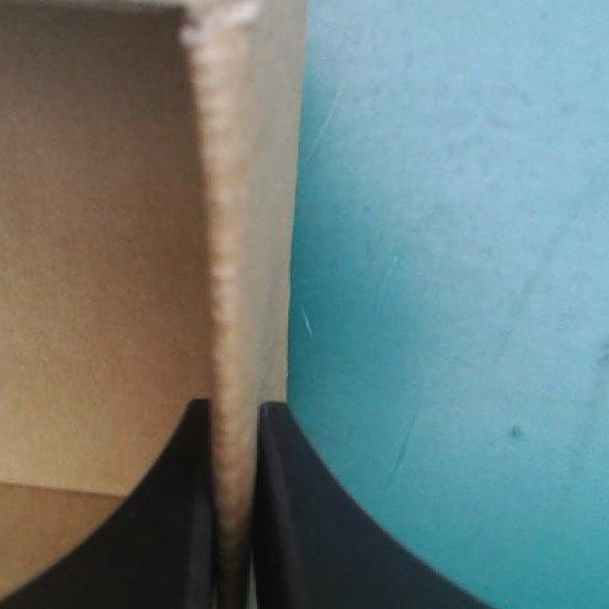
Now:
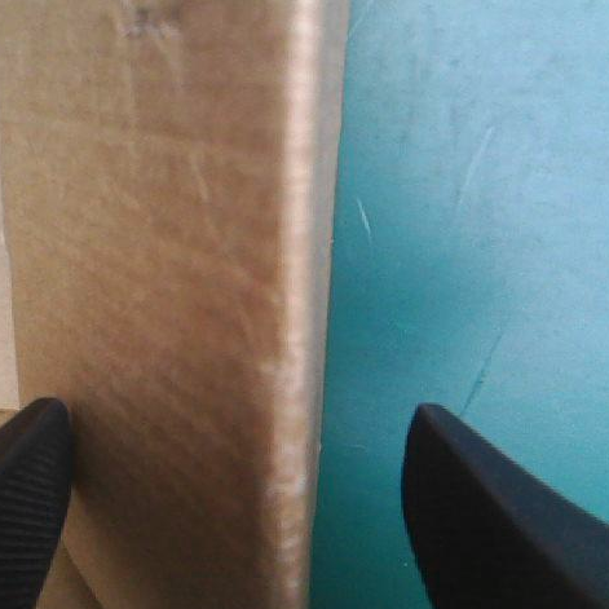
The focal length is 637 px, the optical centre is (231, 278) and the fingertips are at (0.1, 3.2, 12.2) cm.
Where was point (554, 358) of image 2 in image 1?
[457, 434]
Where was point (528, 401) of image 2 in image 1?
[441, 470]
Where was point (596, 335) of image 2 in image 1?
[488, 415]
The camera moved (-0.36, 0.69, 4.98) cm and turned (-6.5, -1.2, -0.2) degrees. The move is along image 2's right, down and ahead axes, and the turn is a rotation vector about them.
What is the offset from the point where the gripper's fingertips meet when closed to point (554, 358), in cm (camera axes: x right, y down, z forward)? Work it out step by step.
Same point in image 1: (457, 434)
Lens distortion: small
Without the rotation = (457, 434) rotated by (6.5, 1.2, 0.2) degrees = (467, 361)
Disparity in x = 467 - 554 = -87 px
Pixels from centre = 467 - 231 = 236 px
Depth = (focal length * move right - pixels from centre * move ahead) / disparity = (637 * (-0.36) - 236 * 4.98) / (-87) = (-229.32 - 1175.28) / (-87) = -1404.6 / (-87) = 16.1 cm
Right of the camera = (x - centre x) * depth / focal length = (554 - 231) * 16.1 / 637 = 8.2 cm
Down from the camera = (y - centre y) * depth / focal length = (358 - 278) * 16.1 / 637 = 2.0 cm
From the fingertips = (right, down, depth) - fingertips = (8.2, 2.0, 16.1) - (0.1, 3.2, 12.2) = (8.1, -1.2, 3.9) cm
Is that point where the fingertips would close? no
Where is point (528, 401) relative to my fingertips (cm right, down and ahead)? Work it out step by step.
Same point in image 1: (441, 470)
Lens distortion: small
Without the rotation = (441, 470) rotated by (6.5, 1.2, 0.2) degrees = (449, 395)
Disparity in x = 449 - 528 = -79 px
Pixels from centre = 449 - 231 = 218 px
Depth = (focal length * move right - pixels from centre * move ahead) / disparity = (637 * (-0.36) - 218 * 4.98) / (-79) = (-229.32 - 1085.64) / (-79) = -1314.96 / (-79) = 16.6 cm
Right of the camera = (x - centre x) * depth / focal length = (528 - 231) * 16.6 / 637 = 7.7 cm
Down from the camera = (y - centre y) * depth / focal length = (401 - 278) * 16.6 / 637 = 3.2 cm
From the fingertips = (right, down, depth) - fingertips = (7.7, 3.2, 16.6) - (0.1, 3.2, 12.2) = (7.6, 0.0, 4.4) cm
Is that point where the fingertips would close? no
